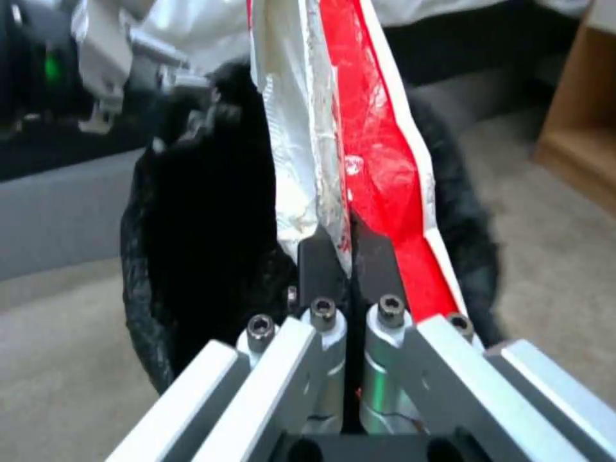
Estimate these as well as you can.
1. What depth does the camera see point [323, 82] at? Round it. Don't use digits.
thirteen centimetres
2. Distance of point [597, 98] from the lens? Round it. Don't use digits.
eighty-one centimetres
3. From the camera, how far is point [217, 113]? Round it. Don't use digits.
twenty-five centimetres
4. distance from camera to point [302, 19]? Round it. Don't use digits.
twelve centimetres
5. Estimate the extra distance from the camera to point [587, 209] compared with point [95, 396]. Round it. Don't use digits.
twenty-four centimetres
6. Range to point [575, 167]? Round it. Don't use digits.
seventy-eight centimetres
